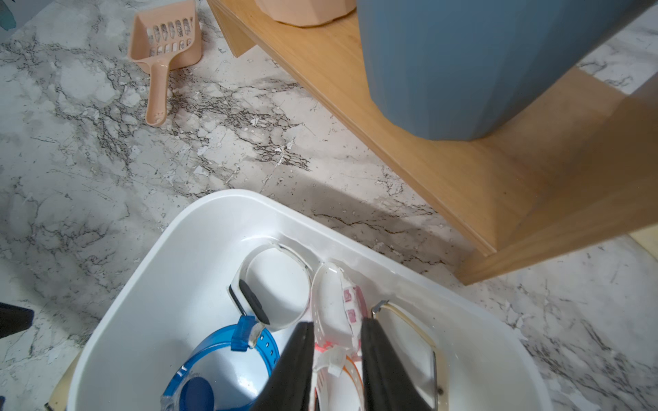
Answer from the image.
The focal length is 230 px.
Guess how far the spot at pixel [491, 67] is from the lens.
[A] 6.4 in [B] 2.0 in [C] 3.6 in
C

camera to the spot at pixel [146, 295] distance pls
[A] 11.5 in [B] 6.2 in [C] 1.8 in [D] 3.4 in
B

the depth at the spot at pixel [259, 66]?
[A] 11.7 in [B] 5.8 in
A

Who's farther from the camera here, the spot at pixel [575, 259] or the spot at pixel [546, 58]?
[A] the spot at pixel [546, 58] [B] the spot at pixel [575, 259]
B

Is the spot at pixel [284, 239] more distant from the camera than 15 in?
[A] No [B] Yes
A

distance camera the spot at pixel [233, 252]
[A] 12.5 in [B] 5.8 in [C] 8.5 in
C

